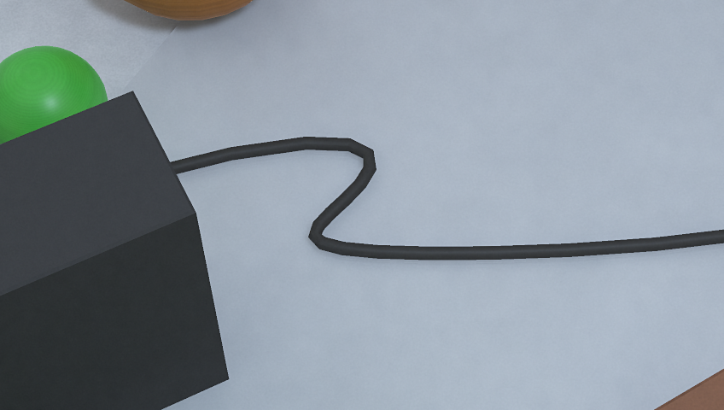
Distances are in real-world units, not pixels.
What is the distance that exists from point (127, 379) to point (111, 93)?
4.85 inches

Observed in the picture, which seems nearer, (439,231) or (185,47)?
(439,231)

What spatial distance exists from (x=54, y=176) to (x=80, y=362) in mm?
58

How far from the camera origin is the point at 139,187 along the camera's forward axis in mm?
430

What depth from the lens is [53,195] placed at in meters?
0.43

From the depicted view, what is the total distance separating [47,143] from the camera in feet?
1.44

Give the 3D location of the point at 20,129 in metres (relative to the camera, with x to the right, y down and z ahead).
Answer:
(-0.104, -0.023, 0.522)

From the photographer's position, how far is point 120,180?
43.2 cm

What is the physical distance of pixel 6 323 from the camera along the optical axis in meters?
0.43

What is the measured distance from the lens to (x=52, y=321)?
437mm

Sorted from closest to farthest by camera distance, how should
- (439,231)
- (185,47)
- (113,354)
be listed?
(113,354)
(439,231)
(185,47)

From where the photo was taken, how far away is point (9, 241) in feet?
1.39

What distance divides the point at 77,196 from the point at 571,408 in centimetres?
16.6

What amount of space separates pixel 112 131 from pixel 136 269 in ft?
0.12

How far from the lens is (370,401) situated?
1.667ft

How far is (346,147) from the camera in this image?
0.55 m

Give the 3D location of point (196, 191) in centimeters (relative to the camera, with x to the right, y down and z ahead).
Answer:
(-5.3, -0.4, 54.6)

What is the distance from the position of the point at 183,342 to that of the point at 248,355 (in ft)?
0.14

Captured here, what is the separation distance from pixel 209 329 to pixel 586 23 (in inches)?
7.13

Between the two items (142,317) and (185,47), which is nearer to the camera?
(142,317)

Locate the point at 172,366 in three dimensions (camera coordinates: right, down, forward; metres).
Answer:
(-0.054, 0.046, 0.488)

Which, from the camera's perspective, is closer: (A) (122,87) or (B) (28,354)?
(B) (28,354)

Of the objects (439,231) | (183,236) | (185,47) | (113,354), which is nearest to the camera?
(183,236)
